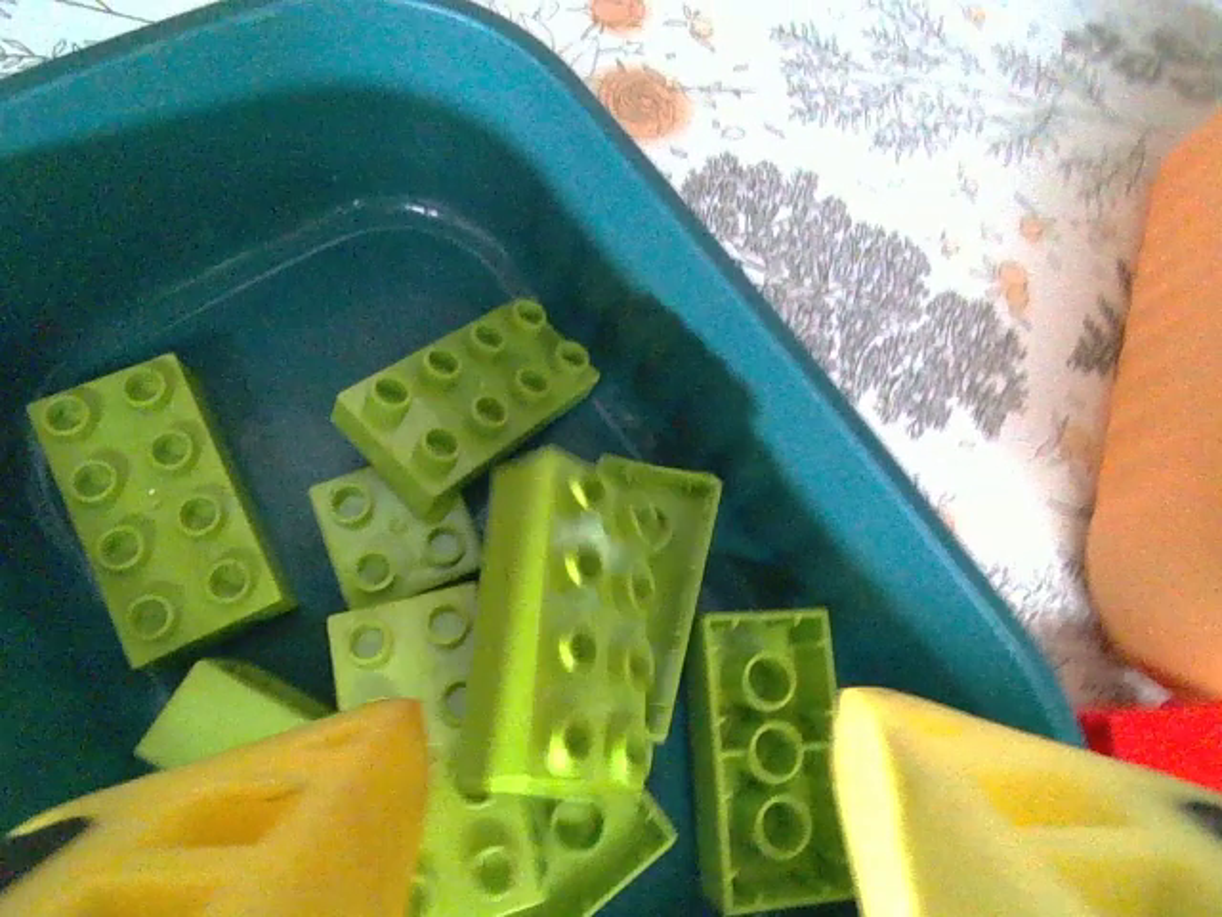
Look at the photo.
<question>Please, the length of one of the green bricks? (in centimeters)</question>
<answer>6.3 centimetres</answer>
<question>At what distance from the camera does the teal tub appear? (in centimeters)</question>
<answer>16.7 centimetres</answer>
